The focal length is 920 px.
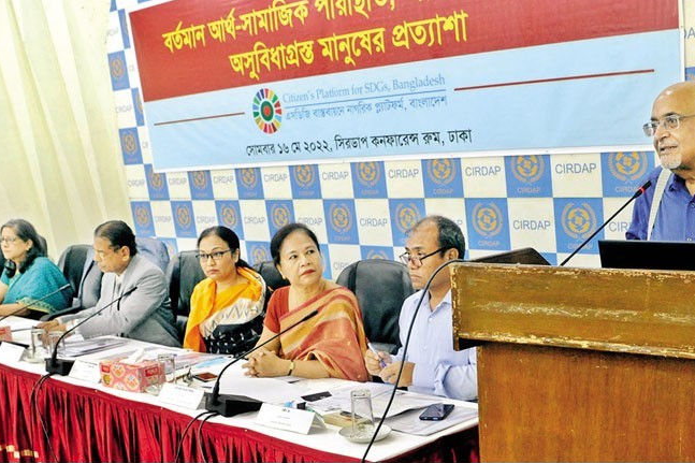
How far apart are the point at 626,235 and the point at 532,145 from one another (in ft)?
2.36

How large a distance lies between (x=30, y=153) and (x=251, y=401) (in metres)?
3.62

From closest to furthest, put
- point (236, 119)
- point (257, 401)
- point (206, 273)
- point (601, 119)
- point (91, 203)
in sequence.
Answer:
1. point (257, 401)
2. point (601, 119)
3. point (206, 273)
4. point (236, 119)
5. point (91, 203)

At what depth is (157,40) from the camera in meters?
4.66

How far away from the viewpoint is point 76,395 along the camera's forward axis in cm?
312

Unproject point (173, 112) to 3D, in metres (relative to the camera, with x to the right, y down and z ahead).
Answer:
(-0.89, -0.61, 4.69)

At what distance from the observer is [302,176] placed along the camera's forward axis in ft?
13.8

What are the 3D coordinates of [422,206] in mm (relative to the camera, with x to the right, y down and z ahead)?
(308, -101, 3761)

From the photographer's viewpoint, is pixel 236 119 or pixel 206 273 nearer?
pixel 206 273

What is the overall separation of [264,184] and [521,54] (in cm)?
155

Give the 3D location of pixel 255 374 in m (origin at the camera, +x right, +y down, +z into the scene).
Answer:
(-0.30, 0.46, 3.00)

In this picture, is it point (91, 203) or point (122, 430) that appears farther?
point (91, 203)

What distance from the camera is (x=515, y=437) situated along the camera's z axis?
5.28 ft

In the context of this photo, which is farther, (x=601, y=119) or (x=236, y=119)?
(x=236, y=119)

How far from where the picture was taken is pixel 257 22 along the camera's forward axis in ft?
13.8

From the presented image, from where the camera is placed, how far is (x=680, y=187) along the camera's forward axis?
8.00ft

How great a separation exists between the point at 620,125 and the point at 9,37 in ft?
12.8

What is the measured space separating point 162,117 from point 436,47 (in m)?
1.78

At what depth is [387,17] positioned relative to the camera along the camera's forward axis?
370 cm

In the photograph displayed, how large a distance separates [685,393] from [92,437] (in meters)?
2.19

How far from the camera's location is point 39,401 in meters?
3.29

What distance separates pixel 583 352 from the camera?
151 cm

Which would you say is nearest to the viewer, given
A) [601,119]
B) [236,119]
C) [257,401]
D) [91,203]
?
[257,401]
